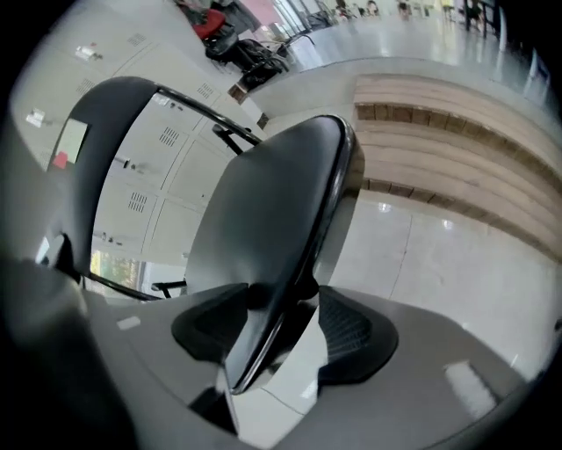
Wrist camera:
In this image, the depth of the spot at (399,246) is roughly 0.420 m.
In this image, the depth of the spot at (180,170) is roughly 0.457 m.
In this image, the depth of the spot at (214,149) is roughly 0.552 m.
In this image, the depth of the spot at (172,211) is roughly 0.470 m.
